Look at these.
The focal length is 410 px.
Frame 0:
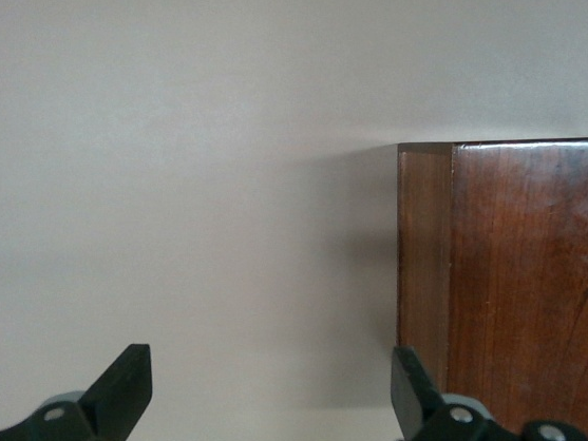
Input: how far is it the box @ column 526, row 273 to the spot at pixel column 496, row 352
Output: 83 millimeters
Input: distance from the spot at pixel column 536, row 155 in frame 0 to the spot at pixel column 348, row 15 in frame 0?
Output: 317 millimeters
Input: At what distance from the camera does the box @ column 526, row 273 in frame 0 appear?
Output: 383 millimeters
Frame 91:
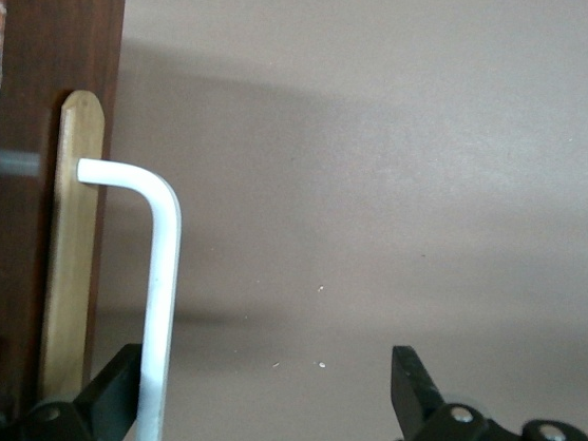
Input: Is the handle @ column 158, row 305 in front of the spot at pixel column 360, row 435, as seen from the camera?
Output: yep
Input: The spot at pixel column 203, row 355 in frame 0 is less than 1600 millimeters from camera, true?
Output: yep
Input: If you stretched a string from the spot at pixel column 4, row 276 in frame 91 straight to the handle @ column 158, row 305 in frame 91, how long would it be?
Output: 41 millimeters
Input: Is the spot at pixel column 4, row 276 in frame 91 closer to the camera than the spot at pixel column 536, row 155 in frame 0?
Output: yep
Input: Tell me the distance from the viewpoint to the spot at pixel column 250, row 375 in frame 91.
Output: 286 millimeters
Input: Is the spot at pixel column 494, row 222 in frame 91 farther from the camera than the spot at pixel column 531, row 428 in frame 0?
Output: yep
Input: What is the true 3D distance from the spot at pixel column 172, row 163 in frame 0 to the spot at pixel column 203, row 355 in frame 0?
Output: 295 millimeters
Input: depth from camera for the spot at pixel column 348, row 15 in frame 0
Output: 542 millimeters
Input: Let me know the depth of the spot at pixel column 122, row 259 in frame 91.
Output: 274 millimeters
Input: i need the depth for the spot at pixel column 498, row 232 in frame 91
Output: 292 millimeters
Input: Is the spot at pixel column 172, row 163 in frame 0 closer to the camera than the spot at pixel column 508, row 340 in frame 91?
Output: nope
